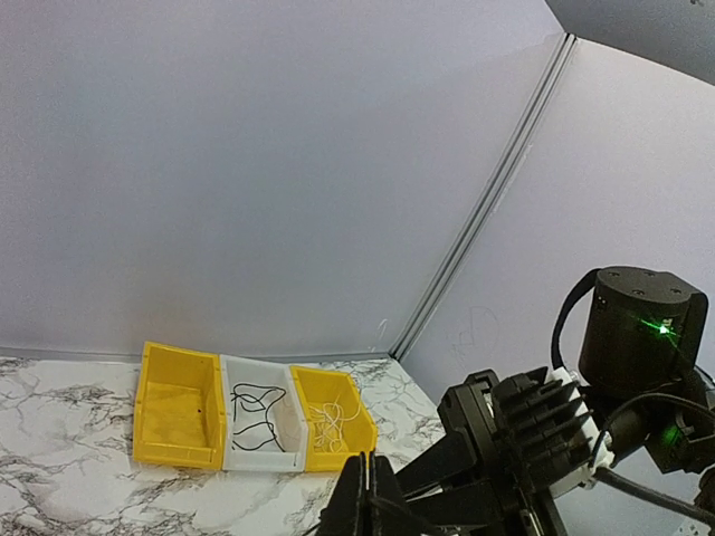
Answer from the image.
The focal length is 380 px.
Input: The point at 679,151 or the point at 75,192: which one is farther away from the camera? Answer in a sentence.
Output: Comparing the point at 75,192 and the point at 679,151, the more distant object is the point at 679,151.
Input: Work out how far the point at 65,300 is from the camera's viewpoint. Answer in a sentence.
Output: The estimated depth of the point at 65,300 from the camera is 44.7 centimetres.
Input: The point at 161,143 and the point at 124,237: distance? Answer in a sentence.
Output: The direct distance between the point at 161,143 and the point at 124,237 works out to 14.5 centimetres.
Input: Say the depth of the point at 101,379. Answer in a sentence.
Output: Seen from the camera, the point at 101,379 lies at a depth of 47.1 centimetres.
Input: Say the depth of the point at 387,346. Answer in a sentence.
Output: The depth at the point at 387,346 is 97.2 centimetres.
Input: What depth does the camera see the point at 124,237 at? Answer in a sentence.
Output: Measured from the camera, the point at 124,237 is 46.2 centimetres away.
Input: The point at 161,143 is how far from the camera? Answer in a sentence.
Output: The camera is separated from the point at 161,143 by 42.7 centimetres.
Input: How far is the point at 65,300 from the point at 679,151? Answer in a sentence.
Output: The Euclidean distance from the point at 65,300 to the point at 679,151 measures 111.0 centimetres.
